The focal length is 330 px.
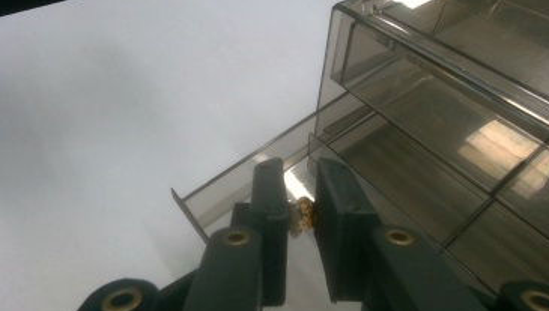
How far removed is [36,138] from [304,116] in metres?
0.187

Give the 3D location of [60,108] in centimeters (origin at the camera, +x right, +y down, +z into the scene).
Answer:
(-15.9, -3.5, 24.1)

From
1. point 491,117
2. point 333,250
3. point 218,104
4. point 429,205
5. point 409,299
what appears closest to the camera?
point 409,299

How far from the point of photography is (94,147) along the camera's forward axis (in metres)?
0.218

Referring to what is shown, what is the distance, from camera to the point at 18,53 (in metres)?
0.284

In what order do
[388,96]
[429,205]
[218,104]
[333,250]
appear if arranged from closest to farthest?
[333,250] < [388,96] < [429,205] < [218,104]

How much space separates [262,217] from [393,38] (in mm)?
81

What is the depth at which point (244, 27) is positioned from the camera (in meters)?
0.315

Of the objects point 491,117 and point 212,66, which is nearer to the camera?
point 491,117

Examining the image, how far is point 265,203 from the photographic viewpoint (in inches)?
3.11

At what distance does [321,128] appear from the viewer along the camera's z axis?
0.528ft

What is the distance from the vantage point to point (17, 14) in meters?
0.325

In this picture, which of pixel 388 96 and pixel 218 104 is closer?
pixel 388 96

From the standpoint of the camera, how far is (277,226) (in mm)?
74

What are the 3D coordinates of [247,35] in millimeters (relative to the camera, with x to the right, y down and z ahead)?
(-25, -112, 306)

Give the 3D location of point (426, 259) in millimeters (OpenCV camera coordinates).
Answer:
(29, 20, 62)

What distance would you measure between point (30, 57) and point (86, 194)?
170 millimetres

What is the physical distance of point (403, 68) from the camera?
0.383 feet

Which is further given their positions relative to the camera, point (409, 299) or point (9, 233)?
point (9, 233)

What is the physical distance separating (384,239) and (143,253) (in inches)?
5.64

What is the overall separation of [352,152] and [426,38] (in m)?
0.107

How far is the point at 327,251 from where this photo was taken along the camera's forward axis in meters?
0.084

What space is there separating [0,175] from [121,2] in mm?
224
